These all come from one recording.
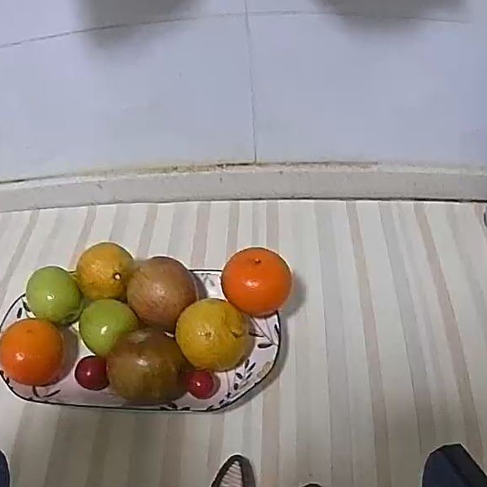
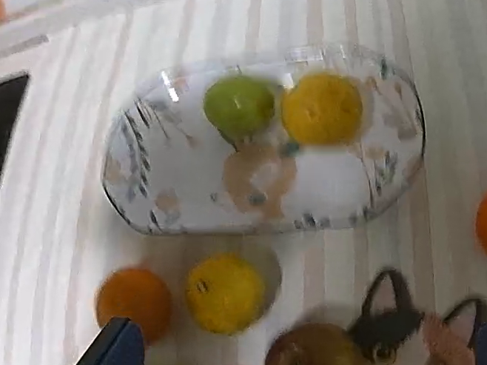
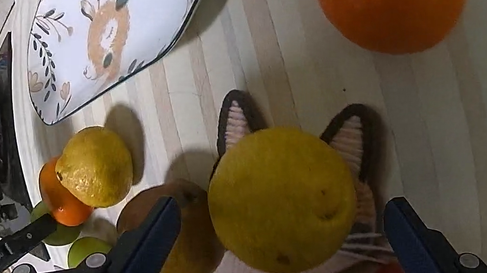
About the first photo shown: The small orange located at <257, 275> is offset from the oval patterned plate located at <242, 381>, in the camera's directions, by 0.012 meters right, 0.092 meters up and 0.005 meters back.
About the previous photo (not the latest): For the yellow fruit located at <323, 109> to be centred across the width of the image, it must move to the left.
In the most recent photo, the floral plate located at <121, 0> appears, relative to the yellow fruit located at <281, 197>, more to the left.
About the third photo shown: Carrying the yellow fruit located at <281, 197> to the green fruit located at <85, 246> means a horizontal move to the left in the frame.
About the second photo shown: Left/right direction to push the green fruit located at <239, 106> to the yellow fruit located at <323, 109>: right.
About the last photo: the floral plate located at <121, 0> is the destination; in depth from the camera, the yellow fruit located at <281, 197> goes farther
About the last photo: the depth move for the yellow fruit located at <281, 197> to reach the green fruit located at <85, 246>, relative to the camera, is farther
